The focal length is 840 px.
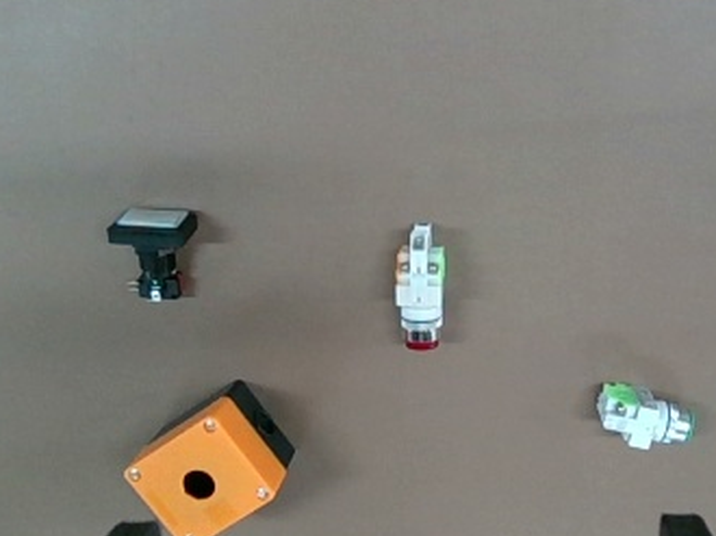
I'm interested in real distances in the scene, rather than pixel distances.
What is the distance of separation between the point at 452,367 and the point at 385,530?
0.461 feet

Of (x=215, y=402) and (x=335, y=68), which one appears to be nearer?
(x=335, y=68)

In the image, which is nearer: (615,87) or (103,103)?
(615,87)

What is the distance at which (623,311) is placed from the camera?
570 millimetres

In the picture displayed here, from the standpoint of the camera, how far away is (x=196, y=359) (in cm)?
62.7

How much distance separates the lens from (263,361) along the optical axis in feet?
2.04

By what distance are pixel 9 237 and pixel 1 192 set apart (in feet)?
0.11

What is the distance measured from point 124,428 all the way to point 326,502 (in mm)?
158

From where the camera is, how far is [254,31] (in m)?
0.56

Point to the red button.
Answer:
(424,294)

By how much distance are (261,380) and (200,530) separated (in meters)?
0.11

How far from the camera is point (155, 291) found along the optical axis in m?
0.60

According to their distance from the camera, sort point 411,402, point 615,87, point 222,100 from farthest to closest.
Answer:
point 411,402 > point 222,100 > point 615,87

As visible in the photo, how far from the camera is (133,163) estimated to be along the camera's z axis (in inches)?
23.39

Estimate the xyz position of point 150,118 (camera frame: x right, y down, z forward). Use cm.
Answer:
(-13.8, -10.1, 58.3)

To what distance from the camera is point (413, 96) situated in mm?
552

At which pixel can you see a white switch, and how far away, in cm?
[643, 417], 55.1 cm

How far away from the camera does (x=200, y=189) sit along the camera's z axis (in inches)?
23.31

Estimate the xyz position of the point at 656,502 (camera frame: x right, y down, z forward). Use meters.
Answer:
(0.219, 0.173, 0.605)

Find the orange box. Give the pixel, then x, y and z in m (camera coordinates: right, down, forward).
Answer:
(209, 465), at (-0.095, 0.128, 0.574)

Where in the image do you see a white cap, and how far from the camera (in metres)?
(157, 244), 0.574 metres
